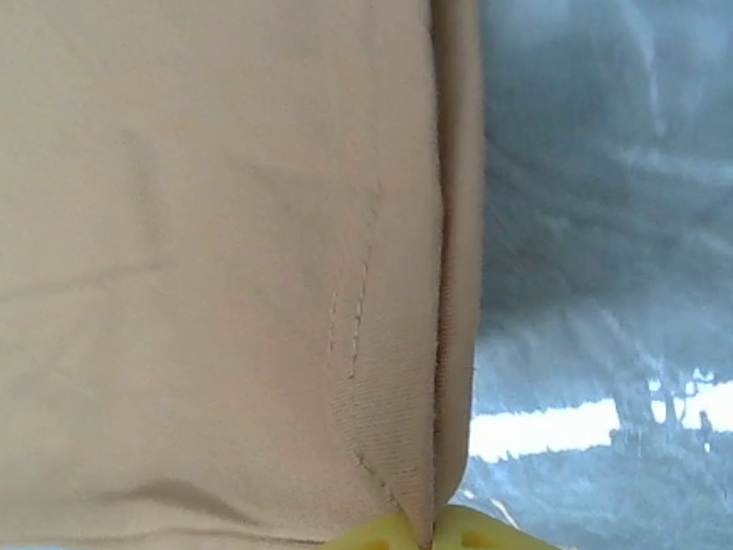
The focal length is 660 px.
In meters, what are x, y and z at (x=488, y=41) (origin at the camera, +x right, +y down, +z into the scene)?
(0.022, -0.043, 0.119)

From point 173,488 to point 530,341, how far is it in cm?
9.3

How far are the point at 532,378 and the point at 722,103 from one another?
0.062 m

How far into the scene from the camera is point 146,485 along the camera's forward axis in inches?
6.35

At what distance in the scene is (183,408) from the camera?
0.155m

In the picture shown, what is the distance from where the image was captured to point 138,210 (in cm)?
14.5

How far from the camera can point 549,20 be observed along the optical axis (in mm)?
115

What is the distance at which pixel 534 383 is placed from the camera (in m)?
0.133

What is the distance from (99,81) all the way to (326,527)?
10.9cm

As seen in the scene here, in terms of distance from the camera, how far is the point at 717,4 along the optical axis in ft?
0.353

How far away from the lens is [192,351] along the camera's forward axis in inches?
5.93

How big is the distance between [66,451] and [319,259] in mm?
85

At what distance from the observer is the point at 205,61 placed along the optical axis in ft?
0.437

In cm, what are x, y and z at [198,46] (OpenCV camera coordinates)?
(-3.3, -4.5, 13.3)

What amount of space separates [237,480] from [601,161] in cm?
10.7

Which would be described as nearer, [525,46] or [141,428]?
[525,46]

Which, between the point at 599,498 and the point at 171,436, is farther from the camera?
the point at 171,436

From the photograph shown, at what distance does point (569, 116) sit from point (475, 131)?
0.017 m

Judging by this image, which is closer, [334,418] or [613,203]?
[613,203]

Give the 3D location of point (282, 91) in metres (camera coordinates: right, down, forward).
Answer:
(-0.016, -0.036, 0.130)

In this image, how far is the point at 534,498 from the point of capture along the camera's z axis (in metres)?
0.139
